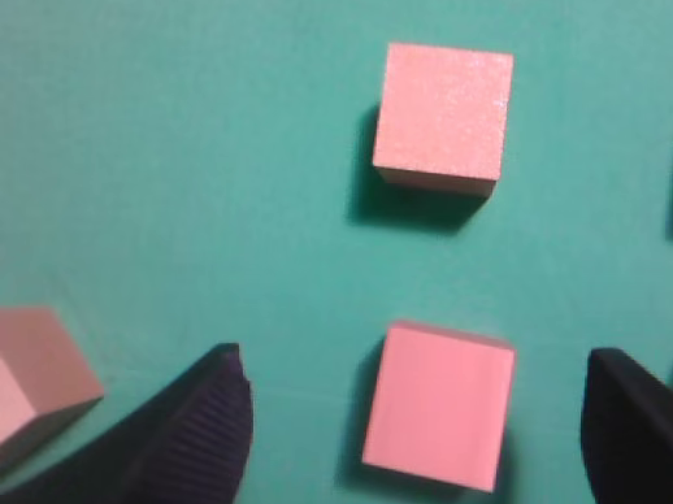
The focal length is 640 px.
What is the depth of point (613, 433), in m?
0.10
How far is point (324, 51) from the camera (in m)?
0.19
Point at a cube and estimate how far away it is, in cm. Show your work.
Pixel: (438, 404)
Edges: (374, 392), (506, 419)
Size in the image = sqrt((506 - 374)^2 + (419 - 392)^2) = 135 px
True size ≈ 3.0 cm
Distance = focal length * true size / size in the image = 640 * 3.0 / 135 = 14.2 cm
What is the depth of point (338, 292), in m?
0.18
